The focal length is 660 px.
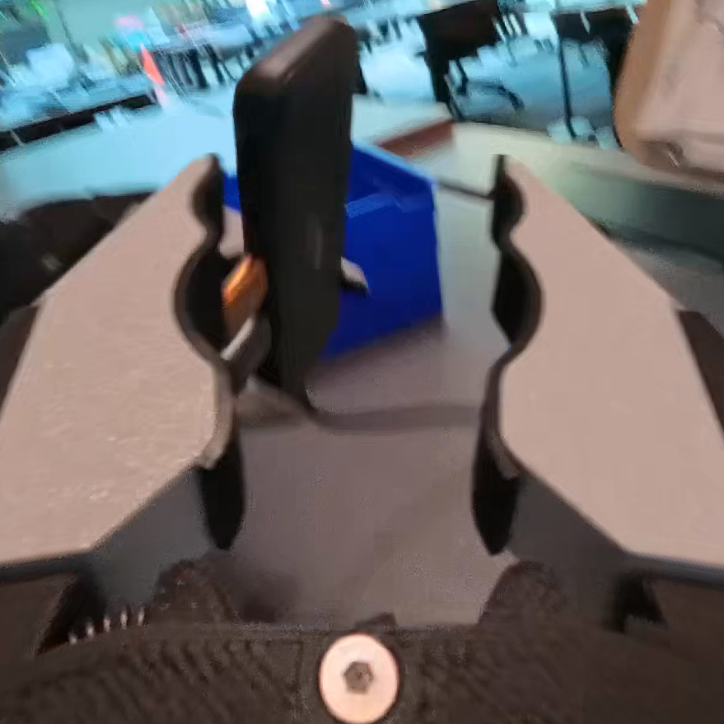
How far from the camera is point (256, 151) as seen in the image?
0.130 metres

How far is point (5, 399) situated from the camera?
7.9 centimetres

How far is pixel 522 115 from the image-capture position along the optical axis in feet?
12.229

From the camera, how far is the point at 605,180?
61.9cm

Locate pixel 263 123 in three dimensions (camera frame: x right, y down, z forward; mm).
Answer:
(-20, -49, 124)

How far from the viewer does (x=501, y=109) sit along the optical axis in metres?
3.936

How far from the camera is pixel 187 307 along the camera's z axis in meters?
0.094

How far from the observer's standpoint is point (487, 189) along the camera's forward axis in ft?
2.213

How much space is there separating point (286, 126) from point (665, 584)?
10.0 cm

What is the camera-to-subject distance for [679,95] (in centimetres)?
36.3

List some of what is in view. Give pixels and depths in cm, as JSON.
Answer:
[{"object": "hub", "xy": [296, 197], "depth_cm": 14.6}, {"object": "blue bin", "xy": [390, 248], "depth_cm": 43.2}, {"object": "orange plug", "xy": [245, 278], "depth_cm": 15.7}]

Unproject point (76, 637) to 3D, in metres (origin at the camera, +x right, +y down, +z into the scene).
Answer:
(-0.026, 0.023, 0.068)
